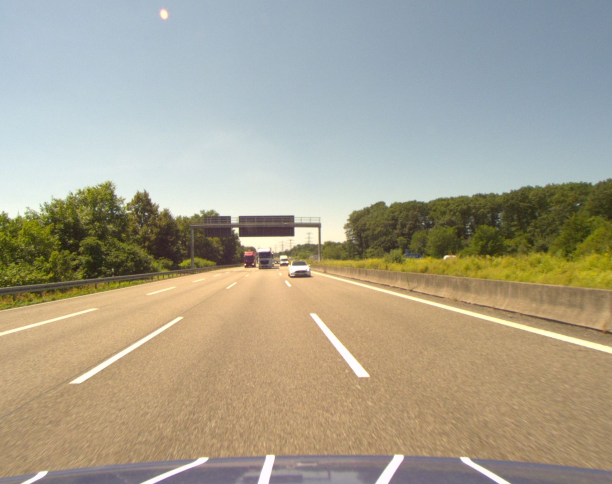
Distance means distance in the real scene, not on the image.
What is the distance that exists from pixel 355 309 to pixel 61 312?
1075 cm

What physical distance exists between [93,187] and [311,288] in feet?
99.5

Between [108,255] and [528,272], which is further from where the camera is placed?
[108,255]

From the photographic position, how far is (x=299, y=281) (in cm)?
2727

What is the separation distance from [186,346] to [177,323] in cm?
297

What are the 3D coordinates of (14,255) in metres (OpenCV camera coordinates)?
(-19.21, 0.87, 23.06)

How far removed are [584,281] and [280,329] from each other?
7337mm

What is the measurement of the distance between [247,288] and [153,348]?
616 inches

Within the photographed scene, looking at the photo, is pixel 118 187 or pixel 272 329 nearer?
pixel 272 329

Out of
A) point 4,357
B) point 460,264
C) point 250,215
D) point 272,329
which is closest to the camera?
point 4,357

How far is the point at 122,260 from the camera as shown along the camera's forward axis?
3193 centimetres

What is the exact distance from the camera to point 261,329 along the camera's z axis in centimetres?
894

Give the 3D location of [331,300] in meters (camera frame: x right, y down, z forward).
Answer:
(0.90, 2.32, 14.90)

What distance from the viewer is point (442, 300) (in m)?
13.9

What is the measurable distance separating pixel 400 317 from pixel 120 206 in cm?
3970

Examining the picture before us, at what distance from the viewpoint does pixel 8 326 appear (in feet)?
33.4

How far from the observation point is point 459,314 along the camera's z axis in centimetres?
1067

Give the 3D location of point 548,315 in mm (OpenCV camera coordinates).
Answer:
(5301, 1659, 8929)

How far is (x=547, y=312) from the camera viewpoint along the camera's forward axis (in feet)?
29.4

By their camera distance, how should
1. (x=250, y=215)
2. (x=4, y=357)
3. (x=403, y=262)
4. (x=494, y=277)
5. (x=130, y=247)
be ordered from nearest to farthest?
(x=4, y=357)
(x=494, y=277)
(x=403, y=262)
(x=130, y=247)
(x=250, y=215)

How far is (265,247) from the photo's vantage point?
73364 millimetres

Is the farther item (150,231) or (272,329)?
(150,231)

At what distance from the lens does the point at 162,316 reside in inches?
454
